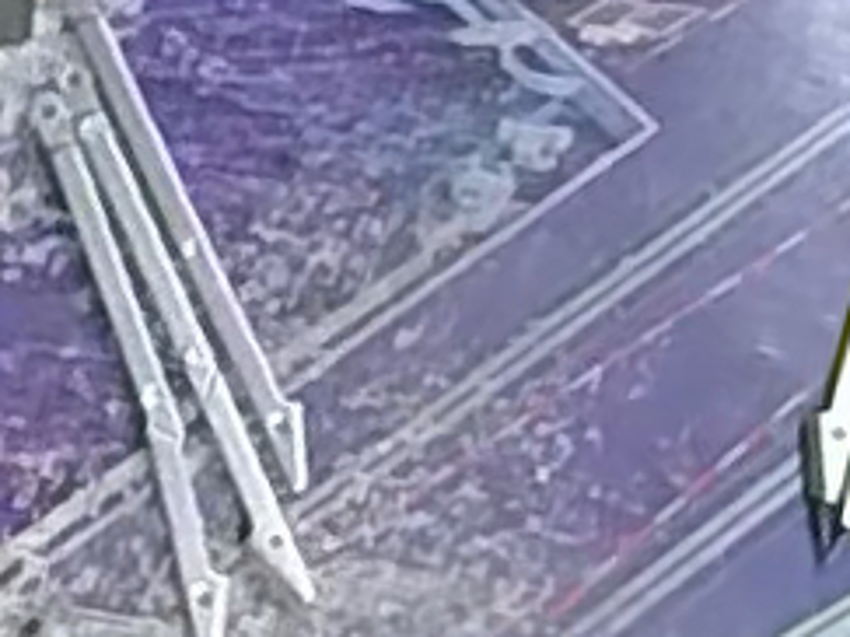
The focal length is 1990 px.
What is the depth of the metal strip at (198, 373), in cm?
30.1
